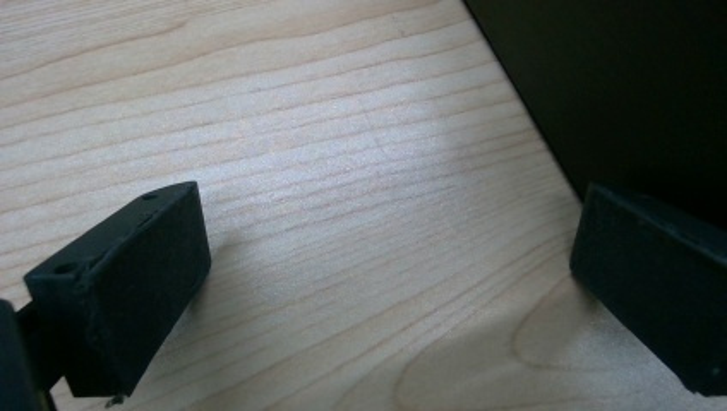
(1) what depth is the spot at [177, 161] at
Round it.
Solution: 0.11 metres.
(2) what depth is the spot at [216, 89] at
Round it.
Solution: 0.12 metres.
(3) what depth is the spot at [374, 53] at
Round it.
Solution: 0.12 metres.
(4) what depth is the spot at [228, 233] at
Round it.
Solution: 0.10 metres.
